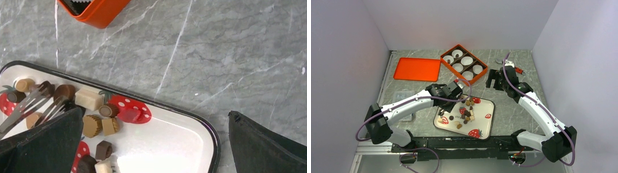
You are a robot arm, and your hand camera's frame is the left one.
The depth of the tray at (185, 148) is 32.5 centimeters.
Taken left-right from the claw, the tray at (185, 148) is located 3.4 centimeters right.
